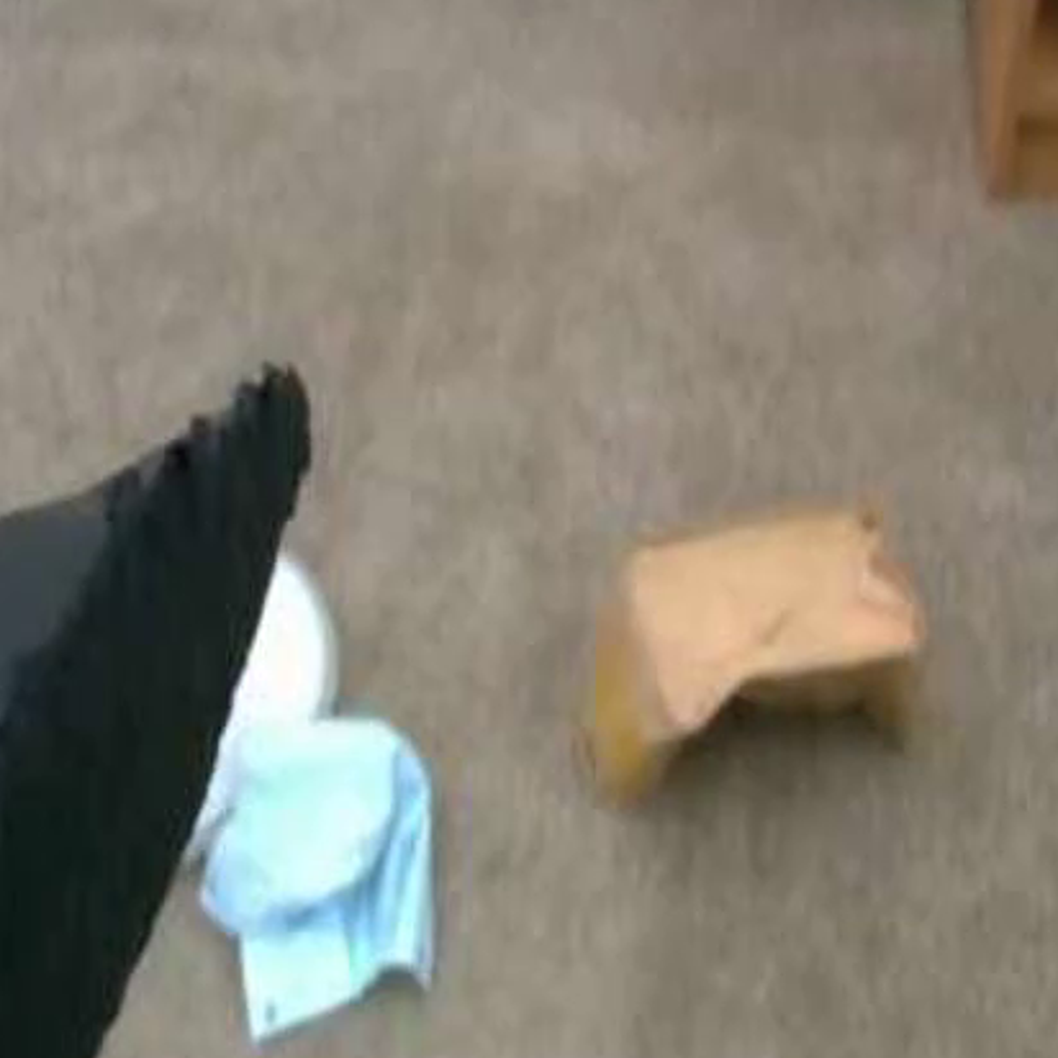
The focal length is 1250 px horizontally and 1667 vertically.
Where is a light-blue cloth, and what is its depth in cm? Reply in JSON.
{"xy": [322, 897], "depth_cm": 54.0}
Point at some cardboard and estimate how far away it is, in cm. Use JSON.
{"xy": [792, 607], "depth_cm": 59.4}
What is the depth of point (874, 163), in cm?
100.2
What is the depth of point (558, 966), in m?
0.554
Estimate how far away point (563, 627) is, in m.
0.678
